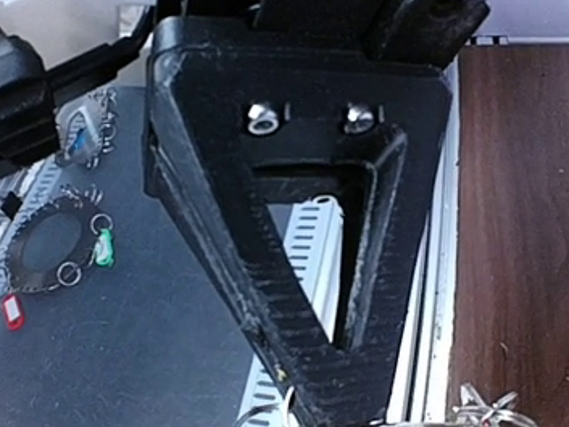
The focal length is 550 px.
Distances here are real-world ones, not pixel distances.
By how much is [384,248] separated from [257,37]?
0.167 ft

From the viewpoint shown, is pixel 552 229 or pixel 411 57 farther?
pixel 552 229

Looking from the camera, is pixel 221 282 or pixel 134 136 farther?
pixel 134 136

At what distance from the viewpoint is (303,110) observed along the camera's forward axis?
0.109 metres

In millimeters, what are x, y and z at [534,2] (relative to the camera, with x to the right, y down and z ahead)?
(316, -269, 612)

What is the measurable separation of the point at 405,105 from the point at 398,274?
36 millimetres

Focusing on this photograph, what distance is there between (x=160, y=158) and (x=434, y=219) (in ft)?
1.299

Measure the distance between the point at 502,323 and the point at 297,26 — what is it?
1.193ft

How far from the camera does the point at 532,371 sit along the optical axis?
1.229 ft

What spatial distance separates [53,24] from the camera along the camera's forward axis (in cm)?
11.3

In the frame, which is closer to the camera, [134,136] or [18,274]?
[18,274]

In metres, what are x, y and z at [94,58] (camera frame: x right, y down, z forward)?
(-0.045, -0.036, 0.120)

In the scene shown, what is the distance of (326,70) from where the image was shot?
110mm

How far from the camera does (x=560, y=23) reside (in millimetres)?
619

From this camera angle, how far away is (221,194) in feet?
0.335

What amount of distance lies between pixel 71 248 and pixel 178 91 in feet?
1.729

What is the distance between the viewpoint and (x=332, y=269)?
47.6cm

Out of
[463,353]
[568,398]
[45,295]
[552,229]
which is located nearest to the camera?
[568,398]

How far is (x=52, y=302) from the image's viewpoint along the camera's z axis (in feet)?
1.774

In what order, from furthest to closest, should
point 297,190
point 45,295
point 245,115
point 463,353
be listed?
point 45,295, point 463,353, point 297,190, point 245,115

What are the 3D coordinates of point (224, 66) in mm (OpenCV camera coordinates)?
(-12, -28, 103)

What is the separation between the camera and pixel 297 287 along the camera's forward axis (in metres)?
0.105

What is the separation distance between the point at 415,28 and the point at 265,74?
33 mm
